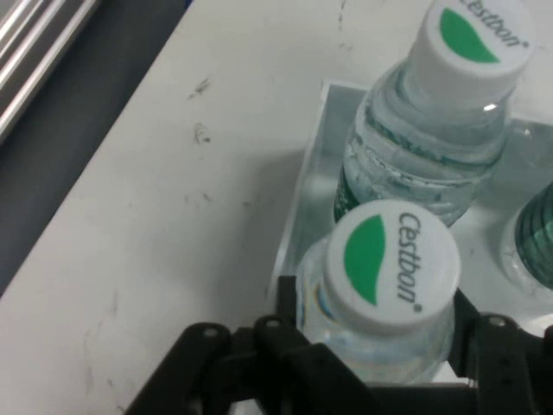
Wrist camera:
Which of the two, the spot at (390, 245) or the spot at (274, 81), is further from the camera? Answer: The spot at (274, 81).
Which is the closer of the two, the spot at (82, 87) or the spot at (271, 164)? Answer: The spot at (271, 164).
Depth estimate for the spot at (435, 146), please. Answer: 18.0 cm.
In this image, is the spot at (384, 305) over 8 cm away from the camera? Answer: Yes.
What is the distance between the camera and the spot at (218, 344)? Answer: 12.7 cm.
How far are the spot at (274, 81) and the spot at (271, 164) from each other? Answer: 6.4 cm.
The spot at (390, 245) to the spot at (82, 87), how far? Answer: 49.3 cm.
